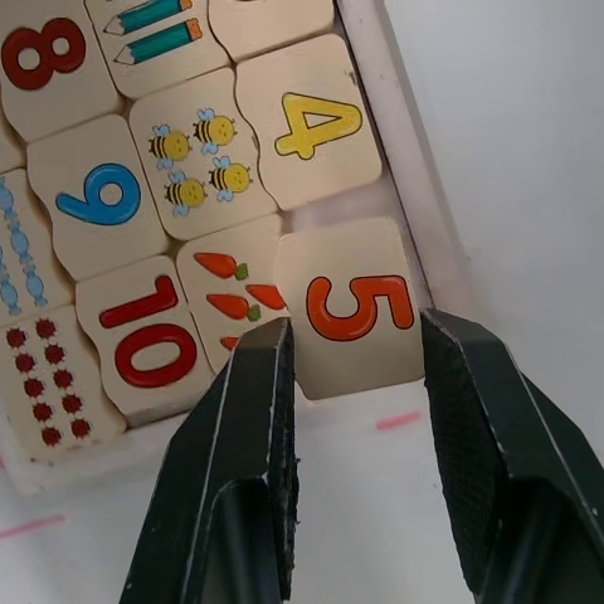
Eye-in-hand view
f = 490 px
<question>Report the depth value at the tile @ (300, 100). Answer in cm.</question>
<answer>Looks like 11.4 cm.</answer>
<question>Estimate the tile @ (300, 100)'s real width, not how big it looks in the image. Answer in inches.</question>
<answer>Maybe 1.0 in.</answer>
